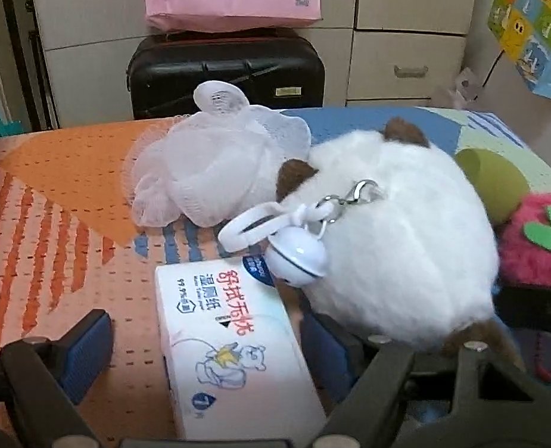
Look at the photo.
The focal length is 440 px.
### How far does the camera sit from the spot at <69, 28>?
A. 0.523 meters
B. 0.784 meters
B.

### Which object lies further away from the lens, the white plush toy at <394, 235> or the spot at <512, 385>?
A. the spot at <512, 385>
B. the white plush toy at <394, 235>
B.

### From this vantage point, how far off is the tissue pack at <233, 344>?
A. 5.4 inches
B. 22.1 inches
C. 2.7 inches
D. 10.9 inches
A.

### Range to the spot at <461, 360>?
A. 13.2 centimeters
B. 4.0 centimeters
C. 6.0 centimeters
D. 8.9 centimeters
D.

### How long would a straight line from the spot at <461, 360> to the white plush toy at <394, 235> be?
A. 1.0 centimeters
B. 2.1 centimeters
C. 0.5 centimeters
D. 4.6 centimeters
D.

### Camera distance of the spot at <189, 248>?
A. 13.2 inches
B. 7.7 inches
B.

